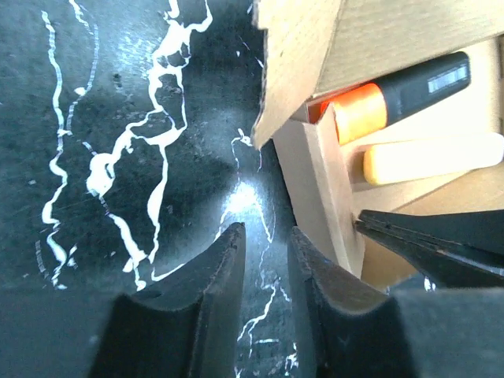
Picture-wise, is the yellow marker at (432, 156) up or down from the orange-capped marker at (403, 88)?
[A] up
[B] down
[B] down
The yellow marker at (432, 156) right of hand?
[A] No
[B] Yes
[B] Yes
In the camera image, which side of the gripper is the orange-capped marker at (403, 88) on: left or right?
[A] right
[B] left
[A] right
